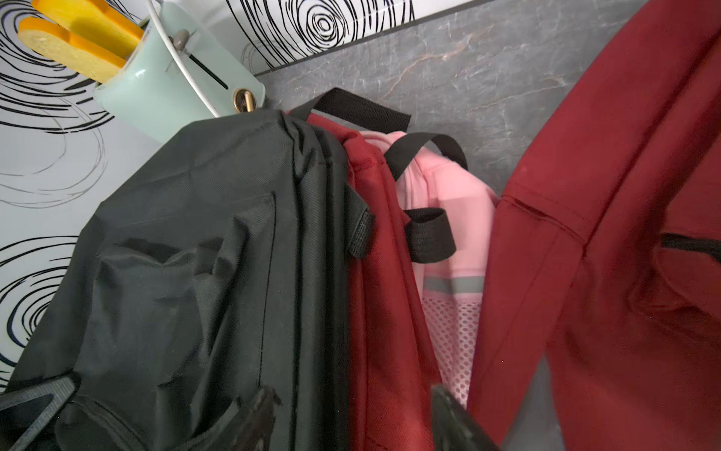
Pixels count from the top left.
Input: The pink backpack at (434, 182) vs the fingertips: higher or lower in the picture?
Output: higher
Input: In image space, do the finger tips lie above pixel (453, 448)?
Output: yes
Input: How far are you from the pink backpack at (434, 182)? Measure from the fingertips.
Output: 142 mm
